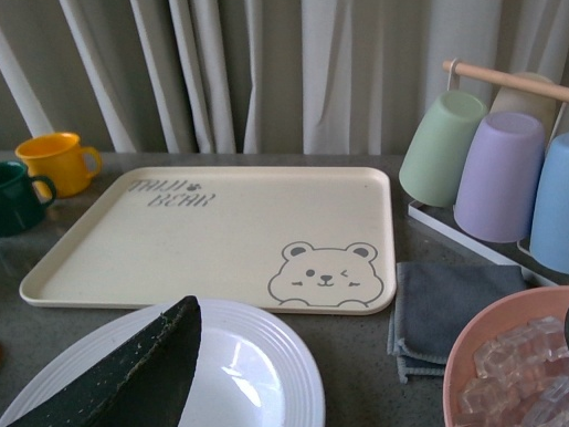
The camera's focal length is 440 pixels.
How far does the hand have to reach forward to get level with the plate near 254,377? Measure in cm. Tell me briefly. 15.4 cm ahead.
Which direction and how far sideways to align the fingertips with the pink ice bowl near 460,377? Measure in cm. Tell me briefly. 6.1 cm right.
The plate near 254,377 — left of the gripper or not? Yes
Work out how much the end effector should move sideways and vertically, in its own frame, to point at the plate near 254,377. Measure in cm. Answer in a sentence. It's 8.0 cm left and 21.2 cm down in the gripper's frame.
